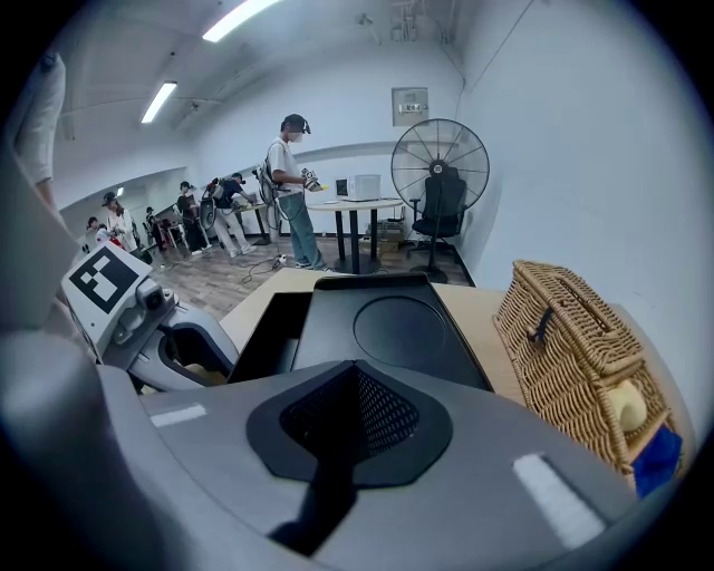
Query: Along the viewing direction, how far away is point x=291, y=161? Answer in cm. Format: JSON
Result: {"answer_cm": 128.4}
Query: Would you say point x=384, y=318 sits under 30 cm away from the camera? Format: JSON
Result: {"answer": true}
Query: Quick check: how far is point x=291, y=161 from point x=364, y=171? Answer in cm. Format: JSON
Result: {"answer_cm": 121.1}
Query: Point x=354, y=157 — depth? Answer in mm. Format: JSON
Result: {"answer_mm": 2084}
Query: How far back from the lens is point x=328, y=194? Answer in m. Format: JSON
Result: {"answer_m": 2.495}
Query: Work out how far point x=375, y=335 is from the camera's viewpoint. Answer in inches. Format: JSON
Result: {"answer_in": 5.5}
